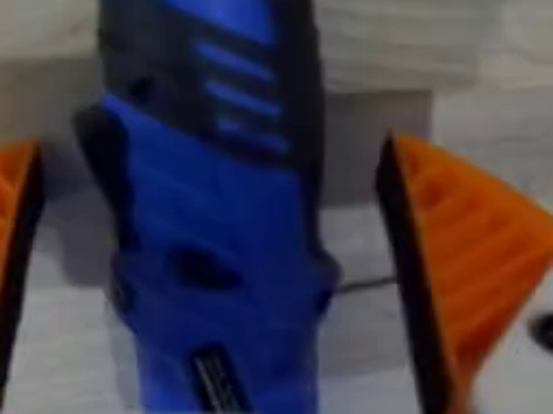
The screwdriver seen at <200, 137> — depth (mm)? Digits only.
164
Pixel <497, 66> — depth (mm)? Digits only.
210
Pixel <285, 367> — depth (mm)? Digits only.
203
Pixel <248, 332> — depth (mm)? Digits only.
187
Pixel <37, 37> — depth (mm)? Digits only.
183
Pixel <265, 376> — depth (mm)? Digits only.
195
